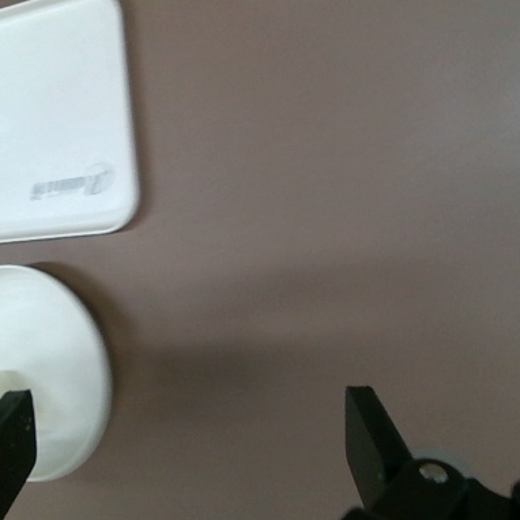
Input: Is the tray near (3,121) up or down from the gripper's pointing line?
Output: Up.
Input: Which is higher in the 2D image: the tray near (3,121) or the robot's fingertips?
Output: The tray near (3,121).
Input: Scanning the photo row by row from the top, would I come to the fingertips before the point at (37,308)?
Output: No.
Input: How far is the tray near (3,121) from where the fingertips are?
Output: About 41.5 centimetres.
